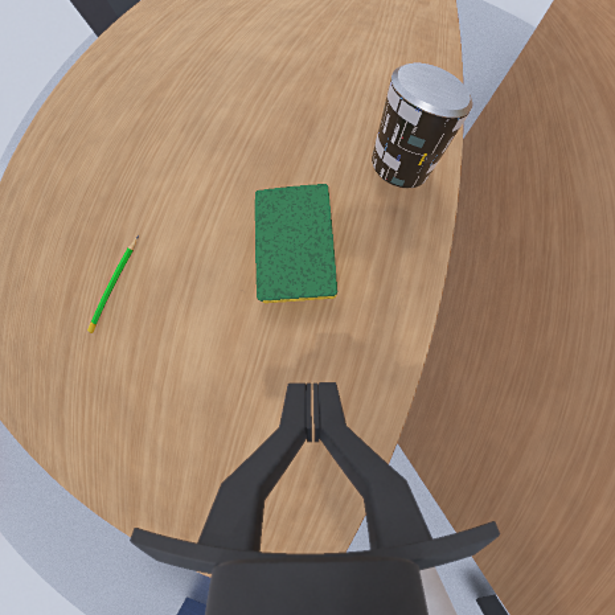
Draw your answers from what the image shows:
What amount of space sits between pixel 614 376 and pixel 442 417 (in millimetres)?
622

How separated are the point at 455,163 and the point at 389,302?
0.626 ft

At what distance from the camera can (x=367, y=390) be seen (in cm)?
24.8

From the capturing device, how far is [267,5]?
1.045 feet

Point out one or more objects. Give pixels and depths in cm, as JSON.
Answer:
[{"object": "can", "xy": [418, 123], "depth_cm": 16.3}, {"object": "sponge", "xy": [294, 244], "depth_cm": 23.9}, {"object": "pencil", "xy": [111, 286], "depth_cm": 26.9}]

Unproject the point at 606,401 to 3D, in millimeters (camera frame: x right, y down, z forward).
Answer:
(461, 140, 229)

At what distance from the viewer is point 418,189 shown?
0.26 meters

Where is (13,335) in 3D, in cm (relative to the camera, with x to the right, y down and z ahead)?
(-51.0, 4.2, 28.6)

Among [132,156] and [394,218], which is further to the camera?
[132,156]

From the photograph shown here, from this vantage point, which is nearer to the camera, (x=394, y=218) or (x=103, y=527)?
(x=394, y=218)

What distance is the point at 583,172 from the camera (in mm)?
337

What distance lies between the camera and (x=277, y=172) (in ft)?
0.90

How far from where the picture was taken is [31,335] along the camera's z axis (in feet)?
0.92

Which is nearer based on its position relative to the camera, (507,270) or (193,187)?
(193,187)

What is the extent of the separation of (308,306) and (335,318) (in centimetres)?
2.7

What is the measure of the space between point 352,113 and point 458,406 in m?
0.80

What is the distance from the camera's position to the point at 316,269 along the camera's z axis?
23.6 centimetres

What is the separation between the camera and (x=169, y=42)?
32.3 centimetres
